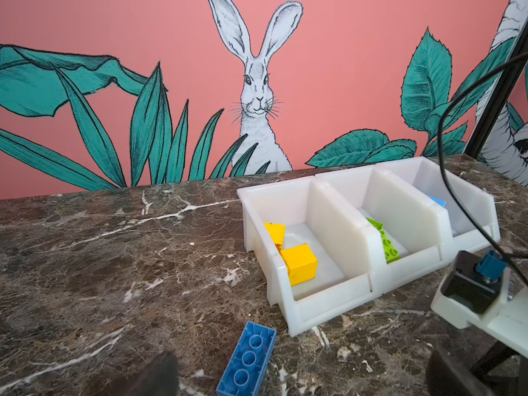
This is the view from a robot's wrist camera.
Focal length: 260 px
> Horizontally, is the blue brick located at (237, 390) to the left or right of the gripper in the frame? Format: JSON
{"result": "left"}
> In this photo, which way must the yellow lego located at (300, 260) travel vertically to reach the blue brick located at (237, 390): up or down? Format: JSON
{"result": "down"}
